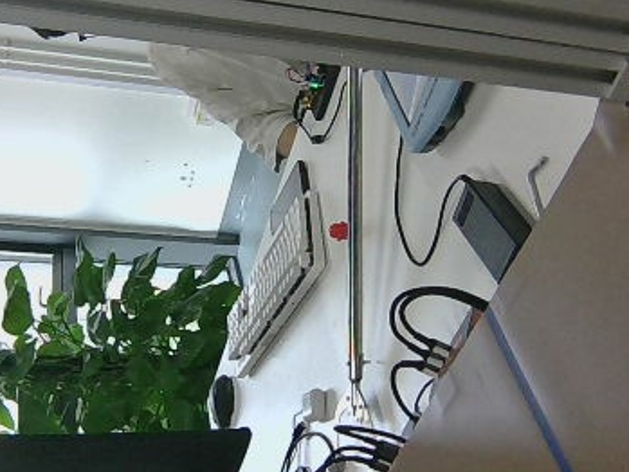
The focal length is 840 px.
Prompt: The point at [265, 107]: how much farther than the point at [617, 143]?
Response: roughly 1.059 m

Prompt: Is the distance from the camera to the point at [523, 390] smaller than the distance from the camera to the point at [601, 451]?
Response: no

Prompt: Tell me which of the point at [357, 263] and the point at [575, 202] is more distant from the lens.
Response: the point at [357, 263]

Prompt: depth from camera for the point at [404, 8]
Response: roughly 0.459 m

